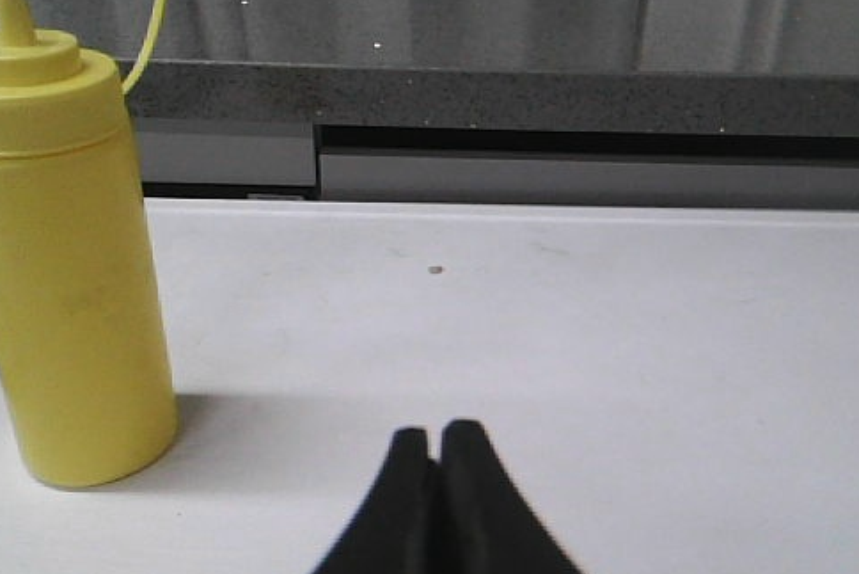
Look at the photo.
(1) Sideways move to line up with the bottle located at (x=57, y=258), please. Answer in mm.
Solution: 135 mm left
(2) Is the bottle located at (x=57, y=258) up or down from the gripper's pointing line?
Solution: down
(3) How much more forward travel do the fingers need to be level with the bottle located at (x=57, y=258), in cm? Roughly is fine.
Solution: 18 cm
